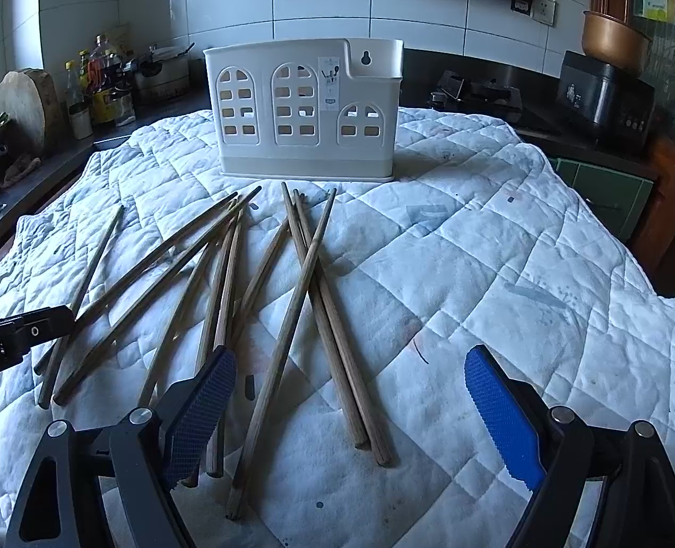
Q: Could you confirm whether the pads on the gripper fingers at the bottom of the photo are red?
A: No, the pads are blue.
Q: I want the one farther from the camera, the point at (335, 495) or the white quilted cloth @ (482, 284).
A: the white quilted cloth @ (482, 284)
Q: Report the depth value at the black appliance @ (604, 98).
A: 21.2 inches
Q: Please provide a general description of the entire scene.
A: The photo shows a kitchen in which a white quilted cloth covers a surface, with a number of wooden chopsticks scattered across it and a white plastic holder standing behind them. Two black gripper fingers with blue textured pads extend into the view from the bottom. Bottles, cookware and a black appliance rest on the dark counters in the background, against a tiled wall.
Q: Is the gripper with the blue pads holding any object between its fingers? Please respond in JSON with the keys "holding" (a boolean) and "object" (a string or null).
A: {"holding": false, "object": null}
